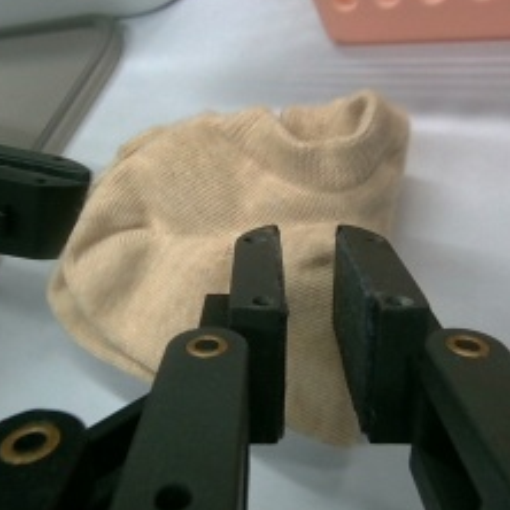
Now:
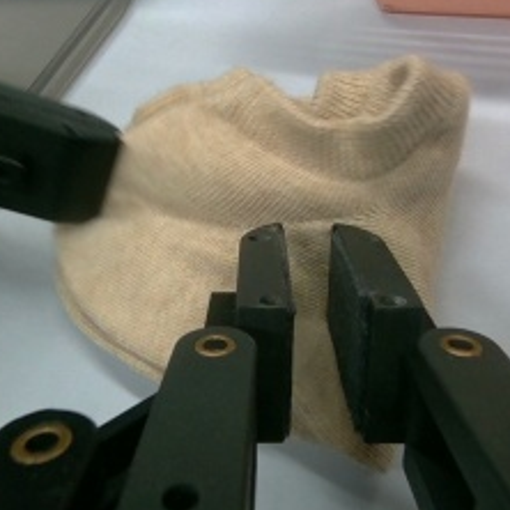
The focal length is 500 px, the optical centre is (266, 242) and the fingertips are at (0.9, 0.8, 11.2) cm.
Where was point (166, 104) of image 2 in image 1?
[151, 141]
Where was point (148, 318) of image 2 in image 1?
[151, 331]
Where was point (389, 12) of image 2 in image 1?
[339, 45]
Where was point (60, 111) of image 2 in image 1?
[37, 165]
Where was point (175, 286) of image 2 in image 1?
[173, 301]
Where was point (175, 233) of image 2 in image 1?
[175, 250]
